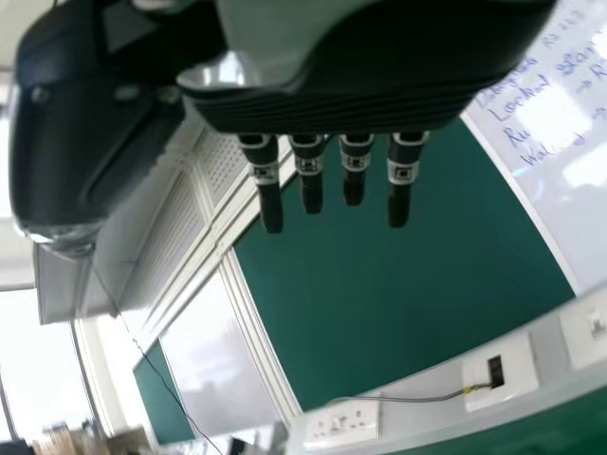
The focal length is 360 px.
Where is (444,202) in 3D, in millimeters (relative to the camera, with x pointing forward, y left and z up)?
(561, -197, 41)

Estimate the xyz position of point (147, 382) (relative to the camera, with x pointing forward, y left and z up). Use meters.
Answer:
(1.563, 0.874, -0.770)

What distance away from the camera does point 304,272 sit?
0.786 meters

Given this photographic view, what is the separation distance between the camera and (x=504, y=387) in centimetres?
41.4

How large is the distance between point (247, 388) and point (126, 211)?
0.801m

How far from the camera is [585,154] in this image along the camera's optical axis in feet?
1.333

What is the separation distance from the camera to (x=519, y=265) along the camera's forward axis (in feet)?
1.573

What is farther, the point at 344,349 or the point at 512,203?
the point at 344,349

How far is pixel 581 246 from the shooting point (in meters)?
0.415

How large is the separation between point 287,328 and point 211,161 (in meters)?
0.555

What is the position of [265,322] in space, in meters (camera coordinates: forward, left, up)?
(0.892, 0.149, -0.244)

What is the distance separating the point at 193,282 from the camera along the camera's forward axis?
115.1 cm

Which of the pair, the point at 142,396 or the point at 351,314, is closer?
the point at 351,314

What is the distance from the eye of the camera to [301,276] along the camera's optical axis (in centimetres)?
79.3

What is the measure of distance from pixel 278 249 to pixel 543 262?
0.573m

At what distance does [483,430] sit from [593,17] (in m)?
0.605

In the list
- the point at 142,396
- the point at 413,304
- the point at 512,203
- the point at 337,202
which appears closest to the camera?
the point at 512,203

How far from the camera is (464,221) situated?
53.9 centimetres

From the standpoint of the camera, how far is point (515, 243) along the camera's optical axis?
48.3cm

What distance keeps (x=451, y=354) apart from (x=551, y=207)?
281 millimetres

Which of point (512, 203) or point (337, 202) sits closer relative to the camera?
point (512, 203)

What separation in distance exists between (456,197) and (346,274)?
26.9 cm

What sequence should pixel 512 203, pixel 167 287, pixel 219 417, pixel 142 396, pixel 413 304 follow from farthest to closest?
pixel 142 396
pixel 167 287
pixel 219 417
pixel 413 304
pixel 512 203
